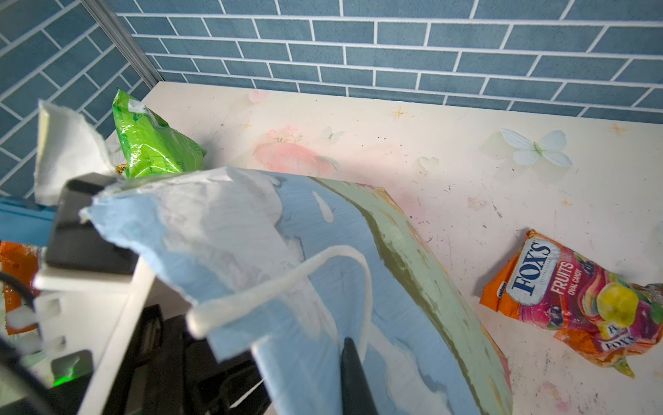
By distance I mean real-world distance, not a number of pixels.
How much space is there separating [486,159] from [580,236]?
16.7 cm

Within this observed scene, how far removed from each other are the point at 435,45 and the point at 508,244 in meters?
0.344

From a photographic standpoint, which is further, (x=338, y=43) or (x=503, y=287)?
(x=338, y=43)

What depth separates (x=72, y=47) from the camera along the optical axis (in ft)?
1.662

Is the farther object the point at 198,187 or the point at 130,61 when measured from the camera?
the point at 130,61

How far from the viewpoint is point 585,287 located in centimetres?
25.9

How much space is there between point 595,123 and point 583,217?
0.677ft

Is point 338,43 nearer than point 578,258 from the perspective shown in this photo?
No

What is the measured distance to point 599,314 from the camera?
0.242 m

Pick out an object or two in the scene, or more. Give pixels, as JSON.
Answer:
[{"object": "paper bag", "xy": [323, 230]}, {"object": "white cord handle", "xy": [339, 250]}]

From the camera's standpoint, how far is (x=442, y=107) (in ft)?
1.599

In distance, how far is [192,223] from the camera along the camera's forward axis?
74mm

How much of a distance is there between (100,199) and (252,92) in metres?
0.599

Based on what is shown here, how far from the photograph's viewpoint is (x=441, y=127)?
46.1 centimetres

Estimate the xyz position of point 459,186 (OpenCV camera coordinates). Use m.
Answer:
(0.211, -0.044, 0.394)

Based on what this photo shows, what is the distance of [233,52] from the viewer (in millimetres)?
546

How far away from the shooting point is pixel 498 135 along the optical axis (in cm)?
43.7

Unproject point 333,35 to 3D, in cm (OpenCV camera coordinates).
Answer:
(-0.3, -32.8, 45.6)
